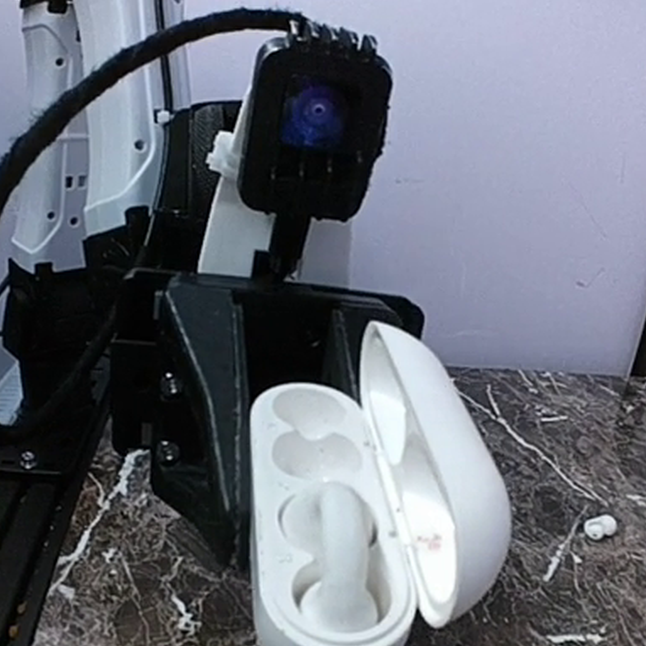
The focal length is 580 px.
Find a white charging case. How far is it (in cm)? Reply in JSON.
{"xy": [408, 448], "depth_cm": 9.6}
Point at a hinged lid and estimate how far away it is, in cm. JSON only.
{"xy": [445, 491], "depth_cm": 7.9}
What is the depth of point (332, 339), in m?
0.160
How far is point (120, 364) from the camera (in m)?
0.173
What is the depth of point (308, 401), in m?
0.120
